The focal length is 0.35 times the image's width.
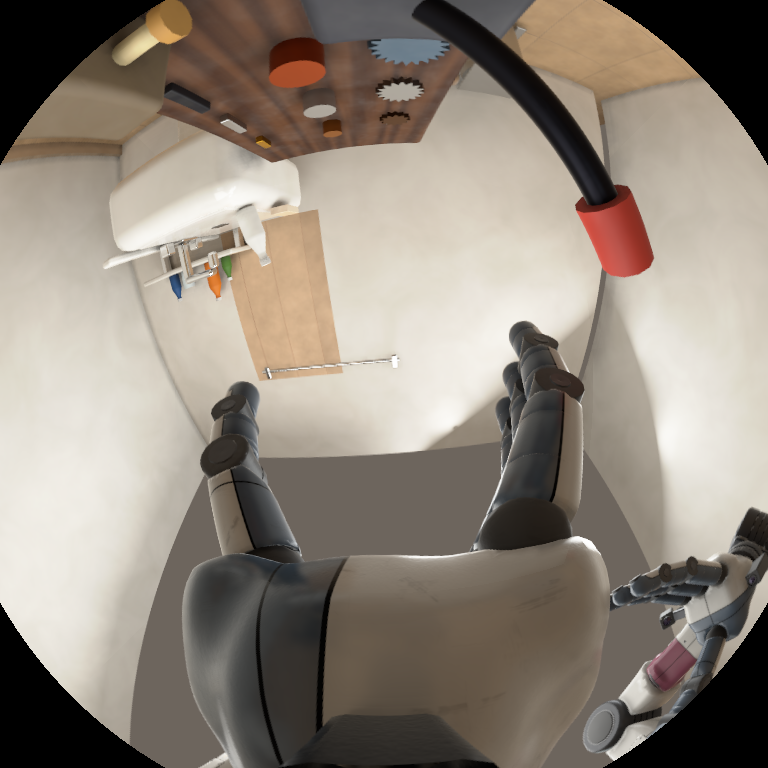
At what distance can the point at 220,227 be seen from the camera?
72.8 centimetres

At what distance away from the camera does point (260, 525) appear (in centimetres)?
6.0

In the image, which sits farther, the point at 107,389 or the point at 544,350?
the point at 107,389

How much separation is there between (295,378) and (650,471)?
2.240 meters

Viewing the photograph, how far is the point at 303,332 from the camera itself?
1374 millimetres

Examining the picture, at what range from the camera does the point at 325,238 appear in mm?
1113

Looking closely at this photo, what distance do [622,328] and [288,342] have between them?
2.045 metres

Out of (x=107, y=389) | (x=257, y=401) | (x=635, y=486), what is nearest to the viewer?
(x=257, y=401)

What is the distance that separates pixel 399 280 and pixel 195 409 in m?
1.701

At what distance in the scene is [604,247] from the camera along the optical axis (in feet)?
0.298

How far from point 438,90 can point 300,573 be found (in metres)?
0.519

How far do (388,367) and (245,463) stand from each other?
1.430 m

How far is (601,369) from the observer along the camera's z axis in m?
1.431

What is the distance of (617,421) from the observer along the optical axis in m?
1.277

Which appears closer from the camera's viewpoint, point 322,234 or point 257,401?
point 257,401

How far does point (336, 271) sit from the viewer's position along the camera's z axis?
120.5 cm

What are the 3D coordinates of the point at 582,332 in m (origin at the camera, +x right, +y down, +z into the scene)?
(1.297, -0.337, 1.383)

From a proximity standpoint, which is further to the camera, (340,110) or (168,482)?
(168,482)

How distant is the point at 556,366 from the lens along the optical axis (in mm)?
77

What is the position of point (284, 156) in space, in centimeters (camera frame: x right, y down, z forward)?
(-25.0, -57.2, 46.4)

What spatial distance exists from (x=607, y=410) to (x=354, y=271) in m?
1.849

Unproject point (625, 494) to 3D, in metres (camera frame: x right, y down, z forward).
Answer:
(1.584, 0.725, 1.126)

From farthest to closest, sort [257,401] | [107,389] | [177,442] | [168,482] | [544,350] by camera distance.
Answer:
[177,442] > [168,482] > [107,389] > [257,401] > [544,350]
